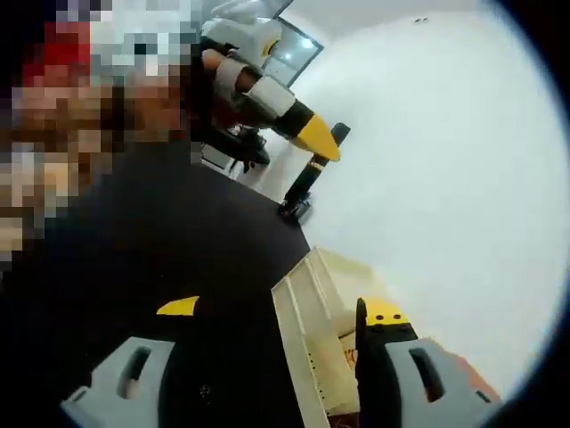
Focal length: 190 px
- Along the optical axis, what's the offset from the bottle at (310,174) to the drawer at (312,339)?
[1] 0.14 m
[2] 0.09 m
- [2] 0.09 m
- Give me the range from the camera to the worktop at (161,259).
[1] 0.27 m
[2] 0.49 m
[3] 0.15 m
- [1] 0.27 m
- How far into the scene is the surface at (416,202), counting from the camera?
[1] 0.57 m
[2] 0.25 m
[3] 0.17 m
[4] 0.38 m
- [4] 0.38 m
- Which of the two, the surface at (256,180) or the surface at (285,177), is further from the camera?
[1] the surface at (256,180)
[2] the surface at (285,177)
- [1] the surface at (256,180)
- Tell which is farther away: the surface at (223,162) or the surface at (419,334).
[1] the surface at (419,334)
[2] the surface at (223,162)
- [2] the surface at (223,162)
